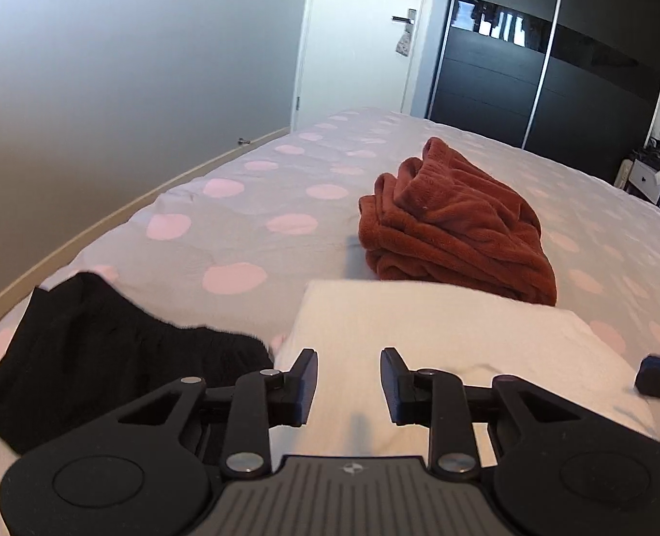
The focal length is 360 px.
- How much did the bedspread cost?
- Can't tell from the photo.
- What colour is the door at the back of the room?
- White.
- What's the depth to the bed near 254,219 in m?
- 0.54 m.
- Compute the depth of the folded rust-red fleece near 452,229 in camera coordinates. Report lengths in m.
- 0.37 m.
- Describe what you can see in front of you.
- My two black gripper fingers are over a bed with a pale, pink-spotted cover. A black cloth lies on the left, a white cloth lies in the middle, and a folded rust-red fleecy item sits behind the white one. Further back are a white door and a dark wardrobe with sliding doors.
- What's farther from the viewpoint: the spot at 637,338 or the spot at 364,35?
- The spot at 364,35.
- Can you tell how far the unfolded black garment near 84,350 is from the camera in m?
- 0.26 m.
